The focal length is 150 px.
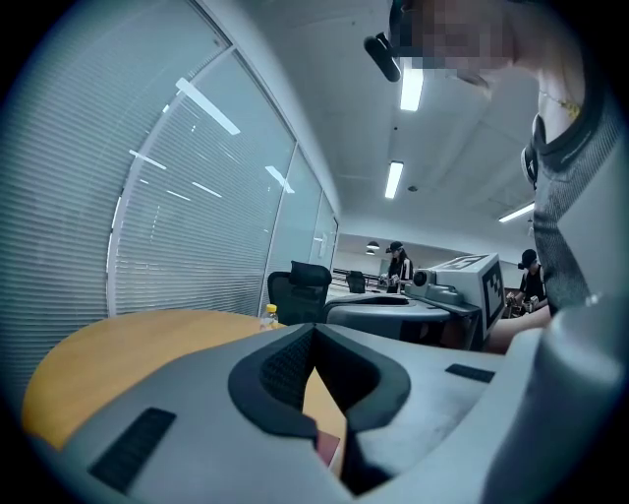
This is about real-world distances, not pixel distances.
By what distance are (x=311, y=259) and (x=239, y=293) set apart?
154.3cm

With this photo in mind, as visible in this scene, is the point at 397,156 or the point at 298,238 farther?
the point at 397,156

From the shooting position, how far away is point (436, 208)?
137.60 inches

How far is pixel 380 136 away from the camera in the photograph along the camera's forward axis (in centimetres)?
218.1

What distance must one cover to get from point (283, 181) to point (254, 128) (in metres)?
0.59

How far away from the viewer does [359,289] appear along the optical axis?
3.24m

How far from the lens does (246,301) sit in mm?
1145

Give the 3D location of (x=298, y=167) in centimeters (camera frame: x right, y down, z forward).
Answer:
(-18.3, -100.7, 162.5)

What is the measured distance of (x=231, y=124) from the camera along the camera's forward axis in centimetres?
70.7

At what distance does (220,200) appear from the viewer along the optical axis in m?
0.81

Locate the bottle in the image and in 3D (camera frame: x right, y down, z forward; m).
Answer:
[270, 316], at (-0.170, 0.253, 0.550)

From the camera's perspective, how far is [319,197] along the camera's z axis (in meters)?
2.50

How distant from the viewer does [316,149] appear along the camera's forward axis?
2.02m

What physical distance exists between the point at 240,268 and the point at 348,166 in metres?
3.28

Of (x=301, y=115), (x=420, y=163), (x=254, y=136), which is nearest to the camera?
(x=254, y=136)

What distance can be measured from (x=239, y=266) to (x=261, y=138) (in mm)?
1035

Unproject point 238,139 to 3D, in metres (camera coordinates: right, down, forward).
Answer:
(-0.507, -0.764, 0.798)

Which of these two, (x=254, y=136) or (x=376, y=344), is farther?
(x=254, y=136)
